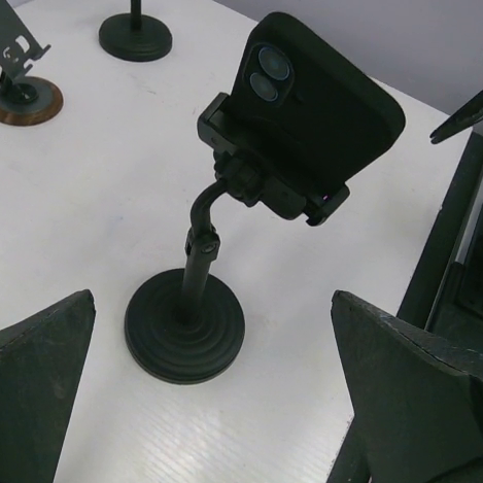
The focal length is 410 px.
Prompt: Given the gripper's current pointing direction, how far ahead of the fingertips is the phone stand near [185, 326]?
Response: 0.099 m.

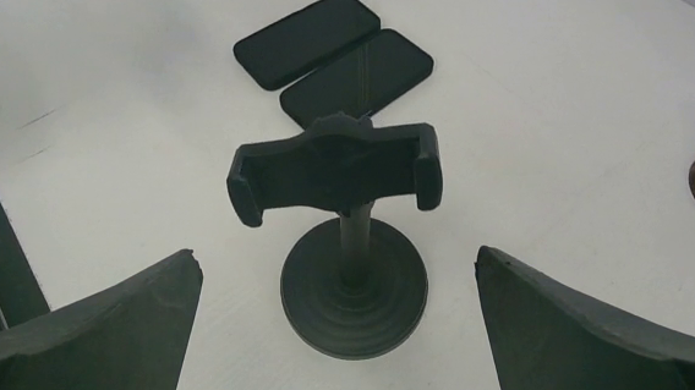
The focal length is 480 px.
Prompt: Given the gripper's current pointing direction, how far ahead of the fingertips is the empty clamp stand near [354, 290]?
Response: 0.094 m.

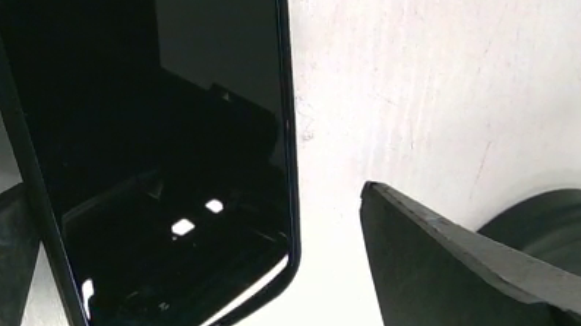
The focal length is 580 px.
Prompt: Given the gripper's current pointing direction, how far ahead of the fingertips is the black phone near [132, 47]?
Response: 0.020 m.

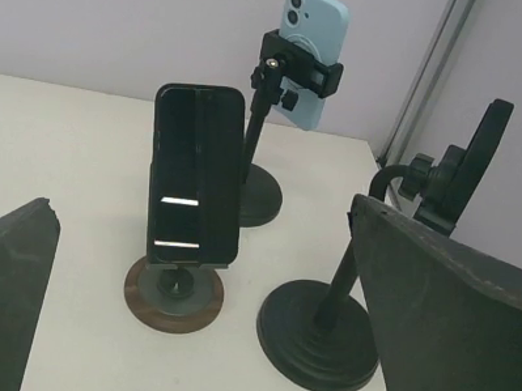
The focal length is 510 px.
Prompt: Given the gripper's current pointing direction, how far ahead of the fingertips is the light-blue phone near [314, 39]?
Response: 0.328 m.

